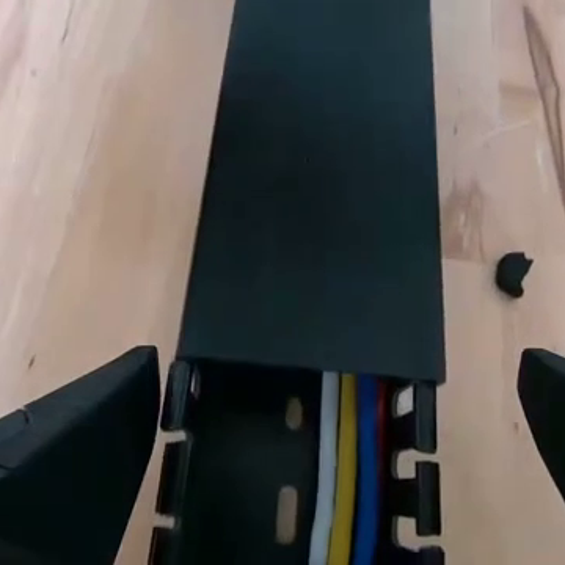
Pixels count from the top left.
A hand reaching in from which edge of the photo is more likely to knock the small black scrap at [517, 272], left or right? Right
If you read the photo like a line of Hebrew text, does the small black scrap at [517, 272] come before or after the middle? Before
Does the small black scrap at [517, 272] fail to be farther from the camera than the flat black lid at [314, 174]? No
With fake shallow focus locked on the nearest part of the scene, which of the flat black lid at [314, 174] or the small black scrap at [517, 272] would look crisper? The flat black lid
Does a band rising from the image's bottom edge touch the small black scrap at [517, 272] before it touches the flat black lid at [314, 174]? Yes
